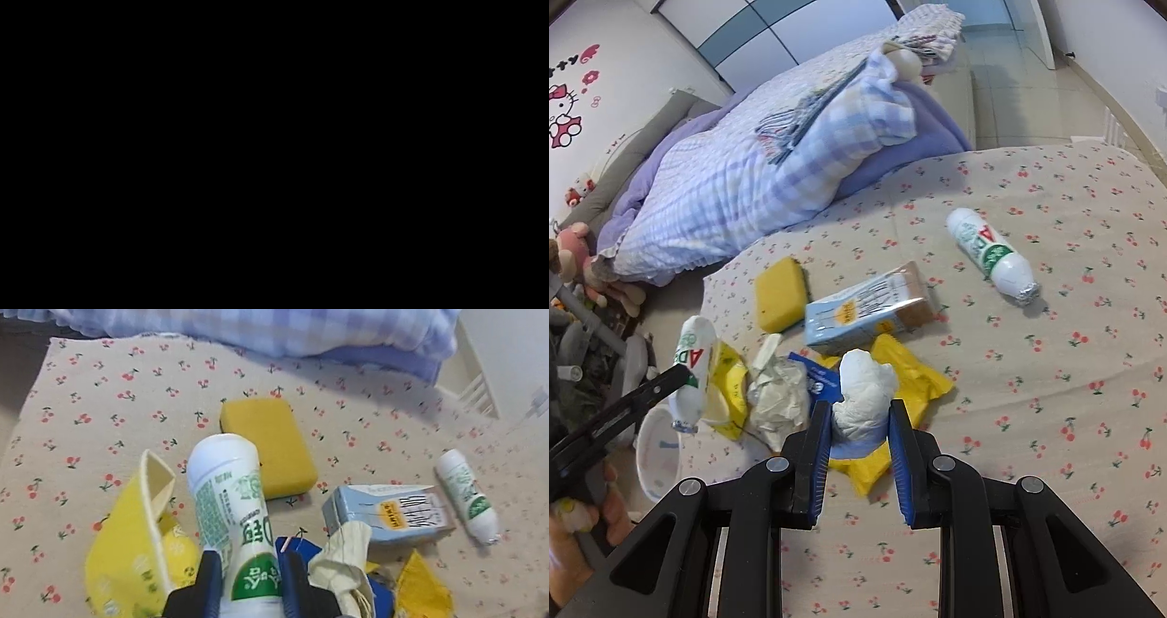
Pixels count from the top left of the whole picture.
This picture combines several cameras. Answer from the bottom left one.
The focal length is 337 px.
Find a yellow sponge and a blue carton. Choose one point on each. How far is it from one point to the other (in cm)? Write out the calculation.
Yellow sponge: pixel (266, 445), depth ≈ 26.1 cm
Blue carton: pixel (390, 514), depth ≈ 25.7 cm
Gap in the image plane ≈ 11.4 cm
Depth gap = 26.1 - 25.7 = 0.4 cm
Straight-line distance = √(gap in the image plane² + depth gap²) = √(11.4² + 0.4²) = 11.4 cm
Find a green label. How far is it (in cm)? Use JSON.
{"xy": [231, 505], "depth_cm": 12.8}
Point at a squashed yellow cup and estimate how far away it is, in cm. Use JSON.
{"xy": [139, 550], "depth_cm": 16.8}
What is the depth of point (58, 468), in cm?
24.5
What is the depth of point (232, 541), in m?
0.12
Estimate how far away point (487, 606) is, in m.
0.27
